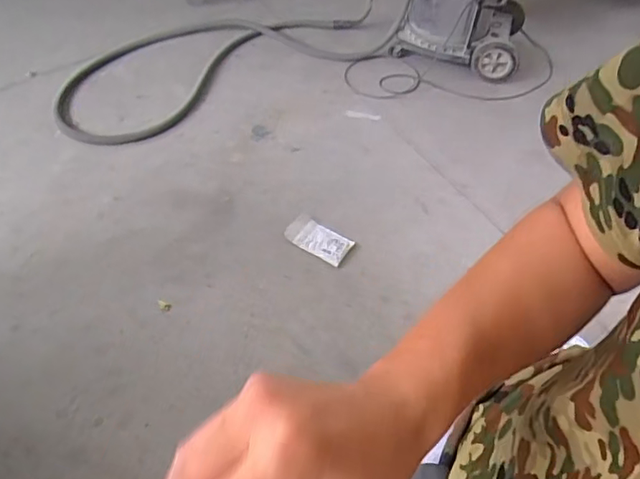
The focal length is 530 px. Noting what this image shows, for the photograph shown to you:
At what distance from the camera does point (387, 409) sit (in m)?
0.268

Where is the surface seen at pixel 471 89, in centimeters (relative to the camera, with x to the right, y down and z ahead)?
(60.4, -59.8, 209.3)

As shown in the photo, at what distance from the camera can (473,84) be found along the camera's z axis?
6.933 ft

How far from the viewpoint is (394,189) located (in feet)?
5.964

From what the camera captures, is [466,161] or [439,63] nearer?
[466,161]

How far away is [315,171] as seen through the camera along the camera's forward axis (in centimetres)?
185.1

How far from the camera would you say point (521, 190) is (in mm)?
1827

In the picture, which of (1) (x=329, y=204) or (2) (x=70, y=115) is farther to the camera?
(2) (x=70, y=115)

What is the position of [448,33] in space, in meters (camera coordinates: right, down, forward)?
(0.503, -0.810, 2.066)

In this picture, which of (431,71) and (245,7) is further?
(245,7)

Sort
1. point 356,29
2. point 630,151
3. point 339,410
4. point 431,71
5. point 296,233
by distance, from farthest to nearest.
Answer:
point 356,29, point 431,71, point 296,233, point 630,151, point 339,410

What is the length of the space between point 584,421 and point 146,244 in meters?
1.511

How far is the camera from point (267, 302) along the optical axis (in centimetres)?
154.0

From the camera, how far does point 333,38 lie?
7.541ft

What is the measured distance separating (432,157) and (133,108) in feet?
3.923

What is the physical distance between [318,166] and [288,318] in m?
0.608

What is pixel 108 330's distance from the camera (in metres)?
1.485

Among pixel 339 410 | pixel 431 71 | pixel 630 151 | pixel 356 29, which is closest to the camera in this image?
pixel 339 410

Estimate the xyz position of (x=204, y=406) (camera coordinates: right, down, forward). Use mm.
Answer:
(-294, 427, 1341)

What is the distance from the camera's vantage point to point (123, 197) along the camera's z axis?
5.637 ft

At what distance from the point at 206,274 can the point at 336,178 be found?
0.567 m

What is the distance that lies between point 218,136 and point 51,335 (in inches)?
34.51

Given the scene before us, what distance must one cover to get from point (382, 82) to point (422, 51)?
0.666 ft
